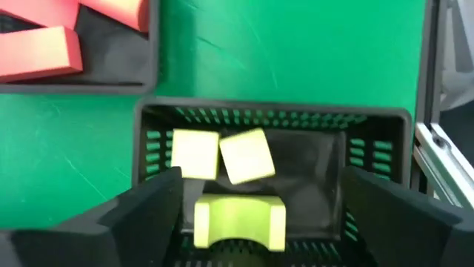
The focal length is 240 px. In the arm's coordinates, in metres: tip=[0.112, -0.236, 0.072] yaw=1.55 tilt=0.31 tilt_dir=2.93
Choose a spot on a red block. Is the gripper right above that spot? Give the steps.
Red block: at (41, 50)
Where the gripper would land: (247, 157)
Offset right in the picture ≈ -0.160 m
Offset up in the picture ≈ 0.084 m
Picture right, in the arm's axes = (cos(yaw), sin(yaw)) = (cos(1.55), sin(1.55)) = (0.021, 1.000)
Picture up, in the arm's axes = (-sin(yaw), cos(yaw)) = (-1.000, 0.021)
Move = offset right × picture right + offset up × picture up = -0.160 × (0.021, 1.000) + 0.084 × (-1.000, 0.021) = (-0.087, -0.158) m
Goal = tip + move = (0.112, -0.236) + (-0.087, -0.158) = (0.025, -0.394) m
Distance to move = √((-0.087)² + (-0.158)²) = 0.180 m
Lined up (within 0.02 m)? 0.180 ≥ 0.02, so no
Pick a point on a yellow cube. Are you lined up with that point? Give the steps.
Yellow cube: at (195, 152)
Where the gripper would land: (247, 157)
Offset right in the picture ≈ -0.038 m
Offset up in the picture ≈ 0.004 m
Picture right, in the arm's axes = (cos(yaw), sin(yaw)) = (cos(1.55), sin(1.55)) = (0.021, 1.000)
Picture up, in the arm's axes = (-sin(yaw), cos(yaw)) = (-1.000, 0.021)
Move = offset right × picture right + offset up × picture up = -0.038 × (0.021, 1.000) + 0.004 × (-1.000, 0.021) = (-0.005, -0.038) m
Goal = tip + move = (0.112, -0.236) + (-0.005, -0.038) = (0.107, -0.274) m
Distance to move = √((-0.005)² + (-0.038)²) = 0.038 m
Lined up (within 0.02 m)? 0.038 ≥ 0.02, so no
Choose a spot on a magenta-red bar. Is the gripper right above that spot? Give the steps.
Magenta-red bar: at (49, 13)
Where the gripper would land: (247, 157)
Offset right in the picture ≈ -0.152 m
Offset up in the picture ≈ 0.112 m
Picture right, in the arm's axes = (cos(yaw), sin(yaw)) = (cos(1.55), sin(1.55)) = (0.021, 1.000)
Picture up, in the arm's axes = (-sin(yaw), cos(yaw)) = (-1.000, 0.021)
Move = offset right × picture right + offset up × picture up = -0.152 × (0.021, 1.000) + 0.112 × (-1.000, 0.021) = (-0.115, -0.150) m
Goal = tip + move = (0.112, -0.236) + (-0.115, -0.150) = (-0.003, -0.386) m
Distance to move = √((-0.115)² + (-0.150)²) = 0.189 m
Lined up (within 0.02 m)? 0.189 ≥ 0.02, so no
